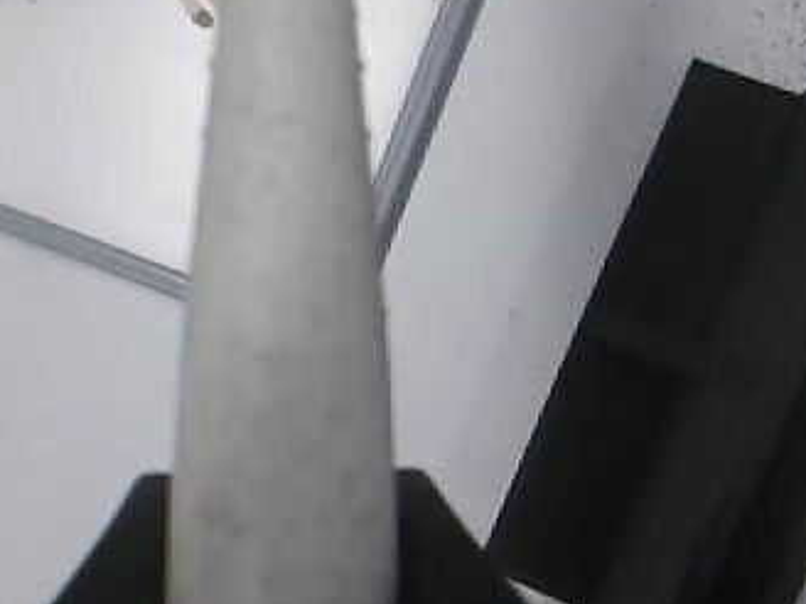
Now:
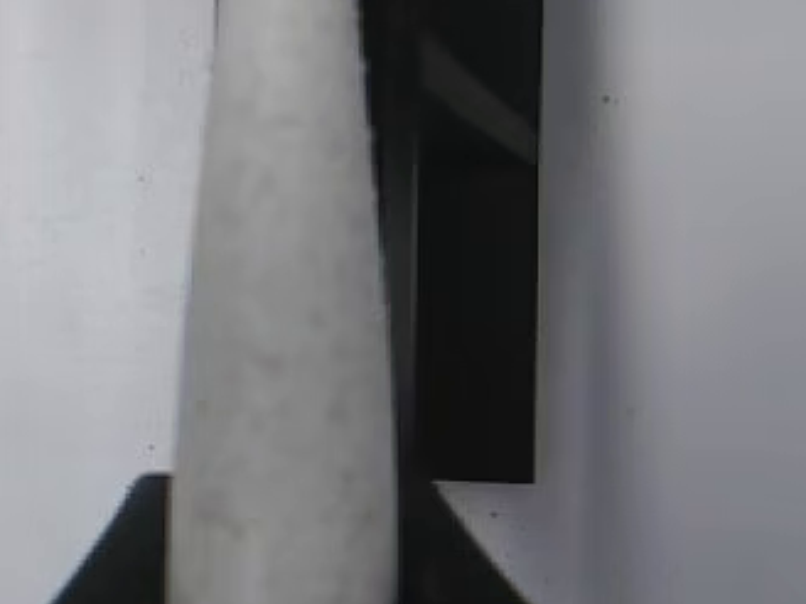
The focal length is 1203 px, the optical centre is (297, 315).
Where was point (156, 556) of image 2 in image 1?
on the gripper
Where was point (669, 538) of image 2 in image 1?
out of view
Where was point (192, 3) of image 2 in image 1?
[614, 192]
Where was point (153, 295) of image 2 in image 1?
[488, 410]
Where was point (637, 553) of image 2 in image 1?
out of view
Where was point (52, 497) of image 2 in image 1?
hidden
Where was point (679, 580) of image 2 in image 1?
out of view
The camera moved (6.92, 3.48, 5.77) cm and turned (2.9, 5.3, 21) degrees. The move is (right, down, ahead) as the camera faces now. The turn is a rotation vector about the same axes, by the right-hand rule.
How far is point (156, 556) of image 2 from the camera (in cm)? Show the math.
In image 1: it moves with the camera, so can't triangulate
Depth by eye ~ 9.8 cm
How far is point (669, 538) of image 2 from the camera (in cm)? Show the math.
In image 1: out of view, so can't triangulate
Depth by eye ~ 29.0 cm
